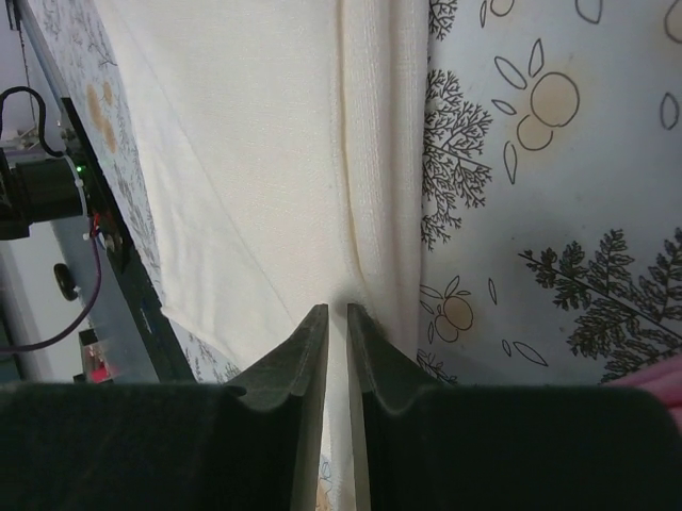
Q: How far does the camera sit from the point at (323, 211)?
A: 149 millimeters
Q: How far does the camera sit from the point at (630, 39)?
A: 75 millimeters
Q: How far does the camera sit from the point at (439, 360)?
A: 130 millimeters
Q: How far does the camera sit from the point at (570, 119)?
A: 85 millimeters
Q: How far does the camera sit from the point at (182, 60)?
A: 200 millimeters
